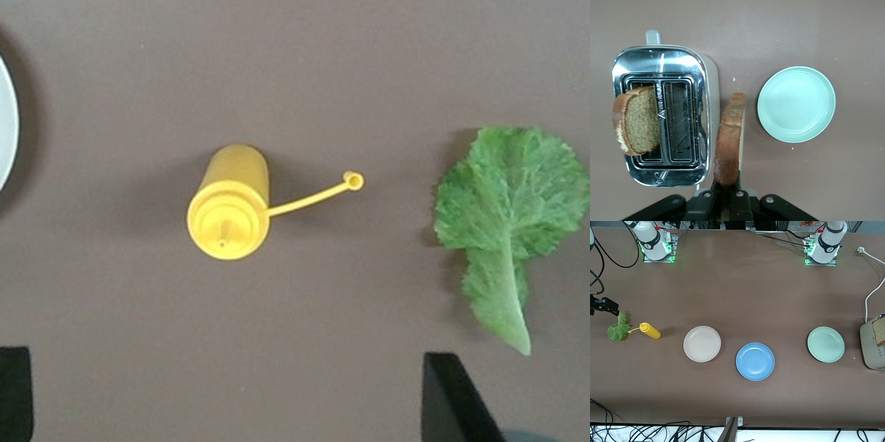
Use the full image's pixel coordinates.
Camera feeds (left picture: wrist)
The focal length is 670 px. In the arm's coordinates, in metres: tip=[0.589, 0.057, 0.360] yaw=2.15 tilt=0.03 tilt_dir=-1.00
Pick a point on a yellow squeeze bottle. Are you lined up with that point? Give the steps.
Yellow squeeze bottle: pixel (227, 208)
Where the gripper would land: (271, 146)
Error right in the picture ≈ -0.021 m
Error up in the picture ≈ -0.012 m
Picture right, in the arm's axes = (cos(yaw), sin(yaw)) = (cos(2.15), sin(2.15)) = (-0.547, 0.837)
Picture up, in the arm's axes = (-sin(yaw), cos(yaw)) = (-0.837, -0.547)
Move = error right × picture right + error up × picture up = -0.021 × (-0.547, 0.837) + (-0.012) × (-0.837, -0.547) = (0.022, -0.011) m
Goal = tip + move = (0.589, 0.057) + (0.022, -0.011) = (0.611, 0.046) m
Distance to move = √(0.022² + (-0.011)²) = 0.025 m
Lined up (within 0.02 m)? 0.025 ≥ 0.02, so no
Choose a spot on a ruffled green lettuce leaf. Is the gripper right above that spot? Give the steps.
Ruffled green lettuce leaf: pixel (510, 216)
Where the gripper would land: (271, 146)
Error right in the picture ≈ 0.180 m
Error up in the picture ≈ -0.051 m
Picture right, in the arm's axes = (cos(yaw), sin(yaw)) = (cos(2.15), sin(2.15)) = (-0.547, 0.837)
Picture up, in the arm's axes = (-sin(yaw), cos(yaw)) = (-0.837, -0.547)
Move = error right × picture right + error up × picture up = 0.180 × (-0.547, 0.837) + (-0.051) × (-0.837, -0.547) = (-0.056, 0.179) m
Goal = tip + move = (0.589, 0.057) + (-0.056, 0.179) = (0.533, 0.236) m
Distance to move = √((-0.056)² + 0.179²) = 0.188 m
Lined up (within 0.02 m)? 0.188 ≥ 0.02, so no
